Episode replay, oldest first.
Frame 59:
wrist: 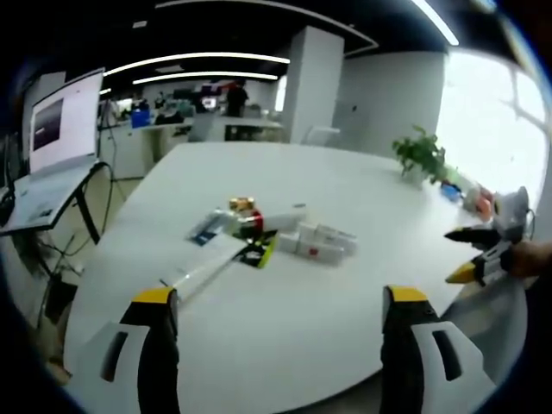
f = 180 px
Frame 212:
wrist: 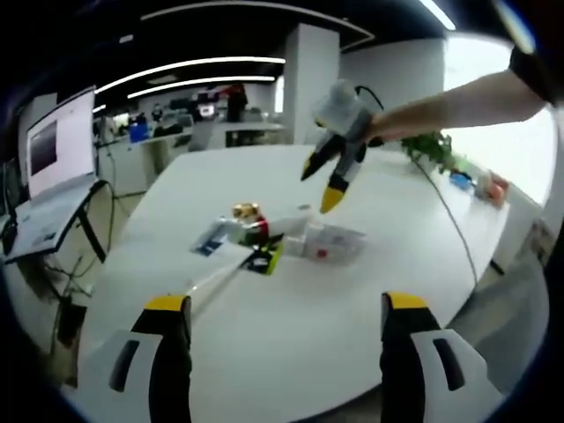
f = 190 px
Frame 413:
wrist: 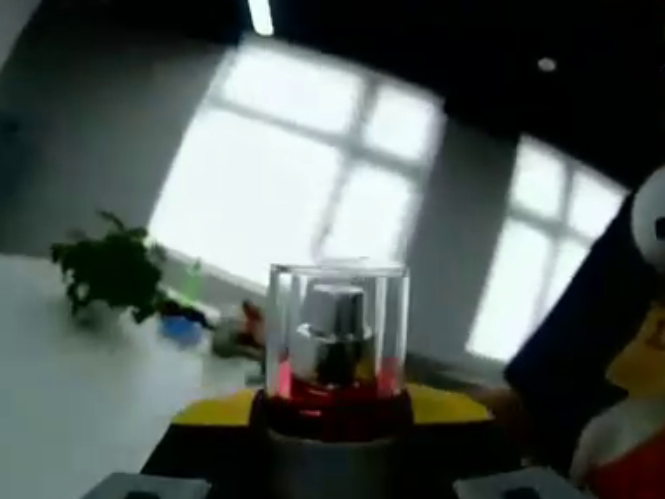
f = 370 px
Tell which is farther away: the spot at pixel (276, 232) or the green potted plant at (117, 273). The spot at pixel (276, 232)
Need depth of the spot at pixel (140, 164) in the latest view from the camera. Roughly 250.0cm
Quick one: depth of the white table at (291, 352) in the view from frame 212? Roughly 17.2cm
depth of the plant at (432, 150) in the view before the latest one Roughly 72.7cm
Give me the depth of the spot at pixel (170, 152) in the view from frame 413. Roughly 253.1cm
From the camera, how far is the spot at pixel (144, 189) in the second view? Roughly 206.3cm
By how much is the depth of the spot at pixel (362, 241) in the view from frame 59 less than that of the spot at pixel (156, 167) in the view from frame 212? 191.0cm
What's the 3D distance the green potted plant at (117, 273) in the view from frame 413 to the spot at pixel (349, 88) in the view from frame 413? Roughly 228.8cm
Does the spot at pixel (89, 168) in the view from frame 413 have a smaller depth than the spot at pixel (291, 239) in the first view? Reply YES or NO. NO
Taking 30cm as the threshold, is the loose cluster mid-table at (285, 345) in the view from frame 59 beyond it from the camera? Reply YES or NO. NO
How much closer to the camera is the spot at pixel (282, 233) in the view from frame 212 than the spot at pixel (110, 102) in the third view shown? 211.4cm
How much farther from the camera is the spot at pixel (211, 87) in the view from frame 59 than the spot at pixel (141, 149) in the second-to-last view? 223.7cm
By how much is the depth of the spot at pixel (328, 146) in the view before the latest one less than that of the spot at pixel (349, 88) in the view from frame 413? 233.2cm
